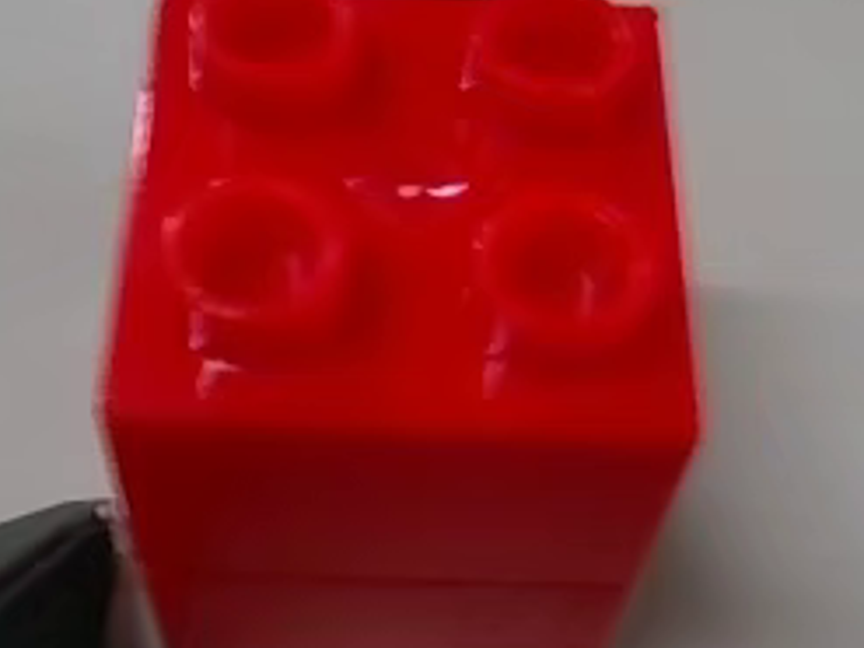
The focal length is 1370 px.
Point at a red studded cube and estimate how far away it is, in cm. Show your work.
Pixel: (400, 390)
Opposite edges: (115, 315), (688, 330)
Size in the image = √((688 − 115)² + (330 − 315)²) = 573 px
True size ≈ 3.2 cm
Distance from the camera = focal length × true size ÷ size in the image = 1370 × 3.2 ÷ 573 = 7.7 cm
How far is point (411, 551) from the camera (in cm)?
8.5
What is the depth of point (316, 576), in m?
0.085
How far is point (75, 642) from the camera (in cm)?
8.7
